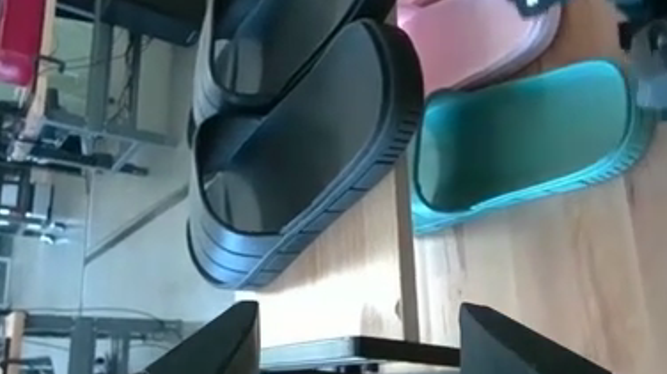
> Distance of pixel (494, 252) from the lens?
444mm
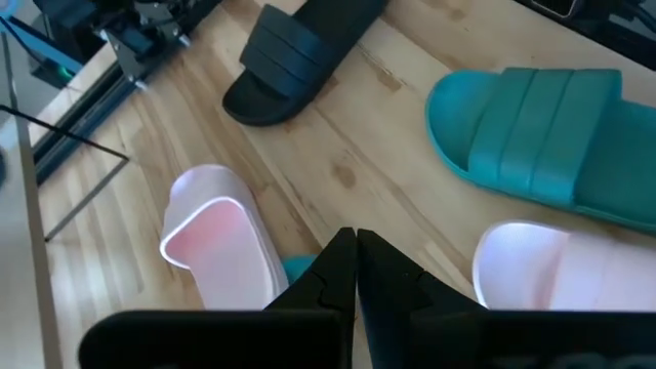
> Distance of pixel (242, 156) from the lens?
419mm
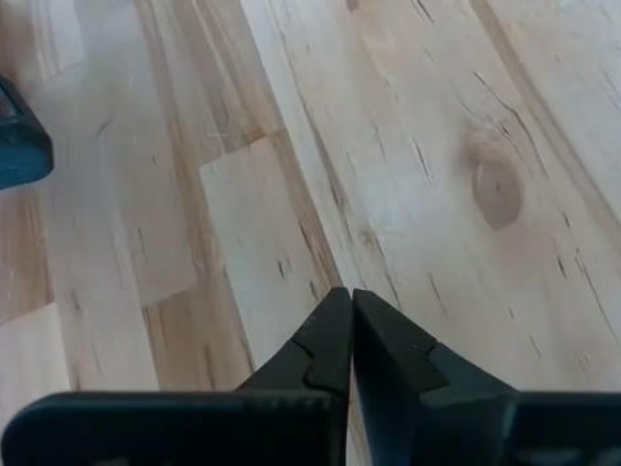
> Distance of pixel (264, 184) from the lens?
176mm
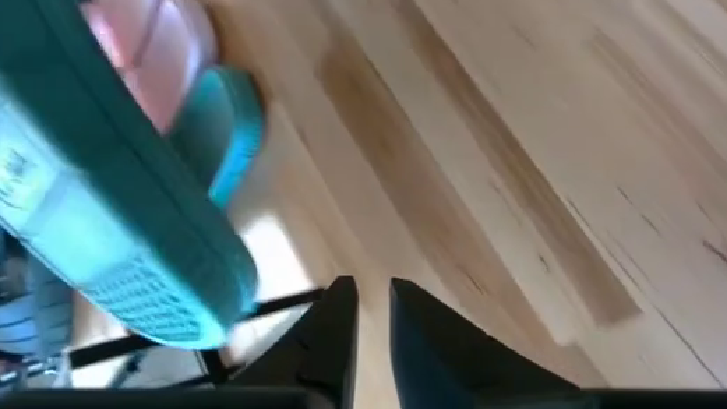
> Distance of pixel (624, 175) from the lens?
202mm
